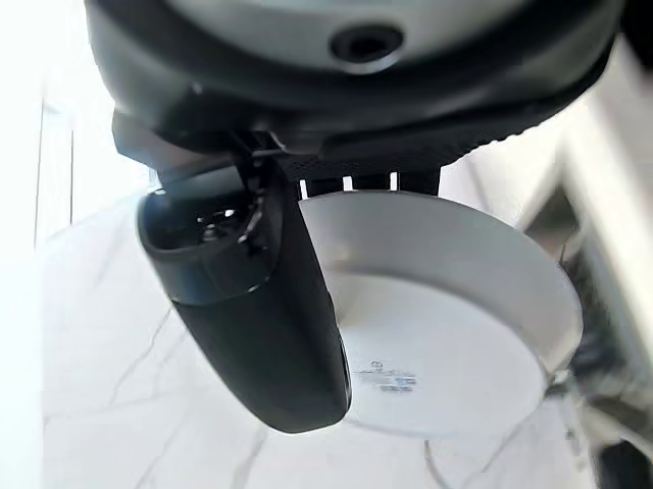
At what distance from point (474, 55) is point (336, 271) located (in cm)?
8.7

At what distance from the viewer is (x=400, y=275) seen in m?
0.116

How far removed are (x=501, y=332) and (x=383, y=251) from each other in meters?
0.059

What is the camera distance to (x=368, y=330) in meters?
0.141

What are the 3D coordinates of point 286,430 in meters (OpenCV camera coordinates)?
(-0.011, 0.049, 0.085)

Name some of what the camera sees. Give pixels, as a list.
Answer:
- plate [459, 317]

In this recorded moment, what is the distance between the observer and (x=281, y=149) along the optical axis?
0.060m

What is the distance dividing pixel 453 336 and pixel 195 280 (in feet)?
0.372

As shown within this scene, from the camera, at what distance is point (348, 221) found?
12.1 centimetres

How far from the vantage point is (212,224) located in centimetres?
5.6

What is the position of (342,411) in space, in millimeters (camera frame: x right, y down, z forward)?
(5, 43, 85)

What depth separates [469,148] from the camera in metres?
0.066

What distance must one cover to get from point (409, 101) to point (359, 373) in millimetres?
147

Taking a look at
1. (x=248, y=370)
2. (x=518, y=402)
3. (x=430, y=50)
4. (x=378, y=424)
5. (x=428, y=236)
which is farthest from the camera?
(x=378, y=424)

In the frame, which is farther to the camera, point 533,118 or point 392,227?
point 392,227

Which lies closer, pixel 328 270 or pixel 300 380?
pixel 300 380

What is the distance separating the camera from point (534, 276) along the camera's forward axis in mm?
127

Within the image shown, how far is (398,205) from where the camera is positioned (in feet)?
0.387
